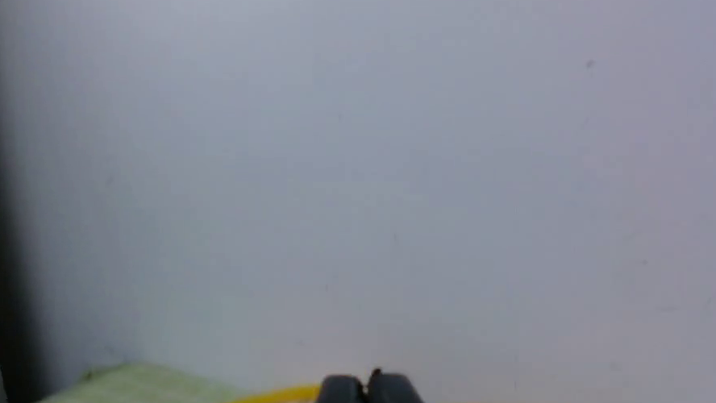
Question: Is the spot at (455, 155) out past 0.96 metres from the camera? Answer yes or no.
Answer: no

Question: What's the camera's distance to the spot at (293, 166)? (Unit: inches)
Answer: roughly 32.8 inches

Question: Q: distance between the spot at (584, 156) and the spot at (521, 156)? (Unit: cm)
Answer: roughly 5.8 centimetres

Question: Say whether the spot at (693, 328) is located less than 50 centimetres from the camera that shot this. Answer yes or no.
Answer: no

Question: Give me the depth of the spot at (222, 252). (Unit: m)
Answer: roughly 0.936 metres

